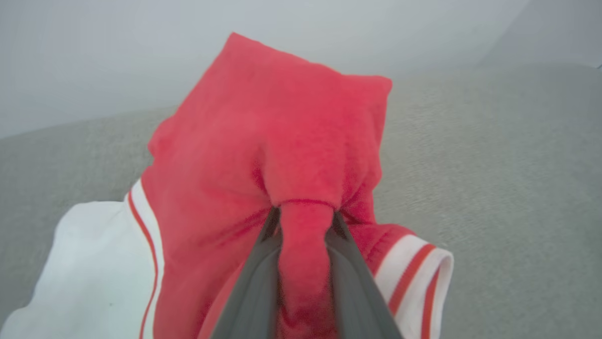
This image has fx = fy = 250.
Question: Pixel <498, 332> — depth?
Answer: Approximately 7 inches.

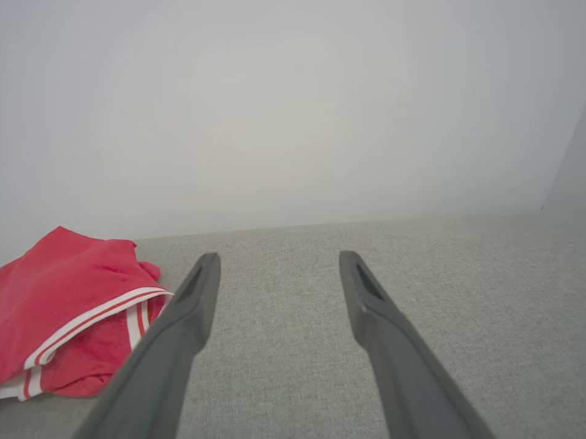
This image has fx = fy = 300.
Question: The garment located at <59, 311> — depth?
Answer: Approximately 9 inches.

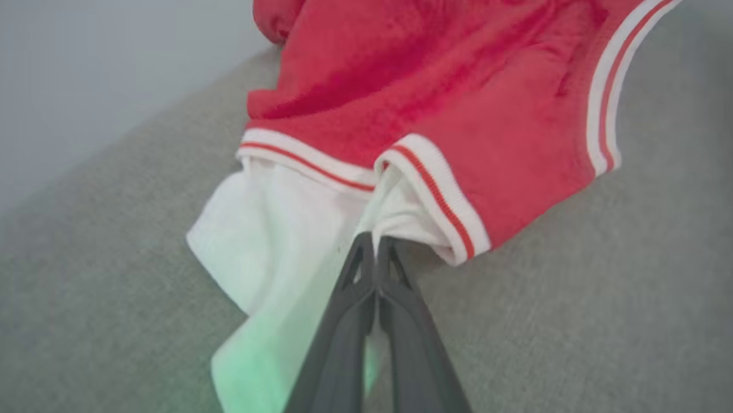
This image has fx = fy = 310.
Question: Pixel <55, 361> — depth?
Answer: Approximately 5 inches.

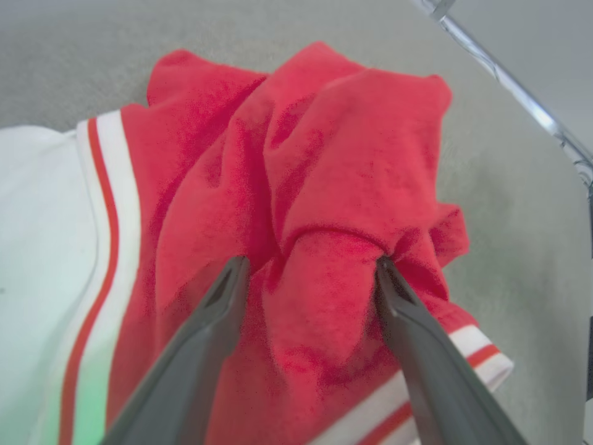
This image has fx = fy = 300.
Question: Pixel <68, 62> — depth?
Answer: Approximately 7 inches.

